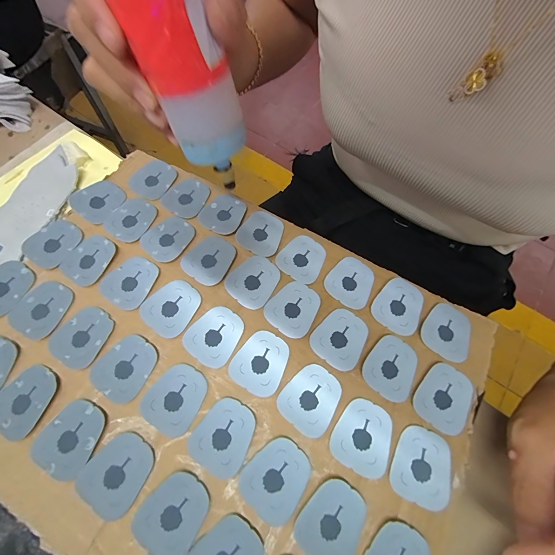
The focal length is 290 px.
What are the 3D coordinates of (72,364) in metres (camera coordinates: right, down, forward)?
(-0.132, 0.056, 0.191)

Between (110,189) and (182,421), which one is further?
(110,189)

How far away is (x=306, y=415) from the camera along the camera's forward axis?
0.183 metres

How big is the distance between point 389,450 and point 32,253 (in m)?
0.282

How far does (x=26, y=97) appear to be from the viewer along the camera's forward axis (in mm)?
308

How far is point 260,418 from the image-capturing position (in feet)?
0.602

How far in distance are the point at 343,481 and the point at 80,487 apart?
5.79 inches

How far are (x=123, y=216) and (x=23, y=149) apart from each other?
174 mm

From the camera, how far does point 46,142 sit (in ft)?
0.999

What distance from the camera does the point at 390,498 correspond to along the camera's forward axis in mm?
169

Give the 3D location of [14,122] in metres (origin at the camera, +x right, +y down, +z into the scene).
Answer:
(-0.284, -0.168, 0.311)

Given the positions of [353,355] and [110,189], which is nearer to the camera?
[353,355]

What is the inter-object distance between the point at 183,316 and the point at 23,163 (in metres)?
0.252

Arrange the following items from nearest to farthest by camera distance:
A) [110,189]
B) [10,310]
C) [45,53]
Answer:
[10,310]
[110,189]
[45,53]

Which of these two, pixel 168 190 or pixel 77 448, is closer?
pixel 77 448

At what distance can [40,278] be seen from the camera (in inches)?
8.42

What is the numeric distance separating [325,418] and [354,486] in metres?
0.037

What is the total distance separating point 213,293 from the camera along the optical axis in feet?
0.702

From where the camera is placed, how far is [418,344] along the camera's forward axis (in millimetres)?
204

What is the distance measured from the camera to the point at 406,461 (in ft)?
0.578

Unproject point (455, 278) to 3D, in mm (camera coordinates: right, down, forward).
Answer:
(199, 1, 330)

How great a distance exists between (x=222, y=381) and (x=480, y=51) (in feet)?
0.783

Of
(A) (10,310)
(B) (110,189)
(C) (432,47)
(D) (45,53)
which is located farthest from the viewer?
(D) (45,53)
